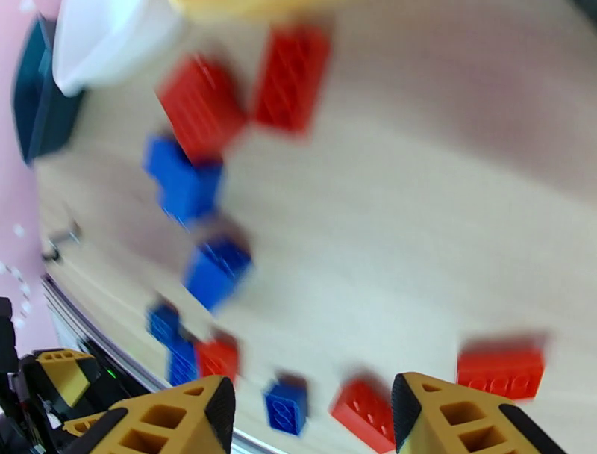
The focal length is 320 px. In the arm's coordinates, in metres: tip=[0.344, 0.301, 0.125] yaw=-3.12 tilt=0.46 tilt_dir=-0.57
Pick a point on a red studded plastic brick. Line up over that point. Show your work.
Red studded plastic brick: pixel (359, 408)
Where the gripper would land: (381, 274)
Gap right in the image ≈ -0.002 m
Gap up in the image ≈ -0.096 m
Image right, in the arm's axes = (cos(yaw), sin(yaw)) = (cos(-3.12), sin(-3.12)) = (-1.000, -0.022)
Image up, in the arm's axes = (-sin(yaw), cos(yaw)) = (0.022, -1.000)
Move = gap right × image right + gap up × image up = -0.002 × (-1.000, -0.022) + (-0.096) × (0.022, -1.000) = (0.000, 0.096) m
Goal = tip + move = (0.344, 0.301) + (0.000, 0.096) = (0.344, 0.397) m
Distance to move = √(0.000² + 0.096²) = 0.096 m
Lined up before the move (within 0.02 m)? 0.096 ≥ 0.02, so no
